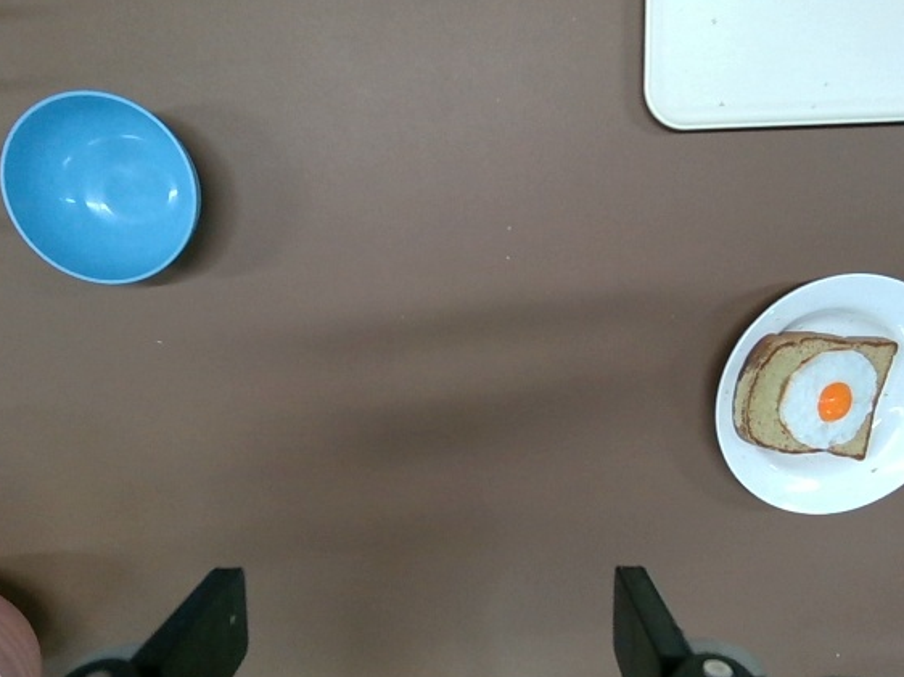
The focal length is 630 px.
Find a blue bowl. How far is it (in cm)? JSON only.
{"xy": [100, 180], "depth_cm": 48.0}
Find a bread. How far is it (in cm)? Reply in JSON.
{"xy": [779, 354], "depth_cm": 52.4}
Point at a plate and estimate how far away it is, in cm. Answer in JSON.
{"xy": [854, 304], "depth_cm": 53.3}
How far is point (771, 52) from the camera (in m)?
0.497
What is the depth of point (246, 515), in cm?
56.8
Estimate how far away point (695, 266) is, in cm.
53.7
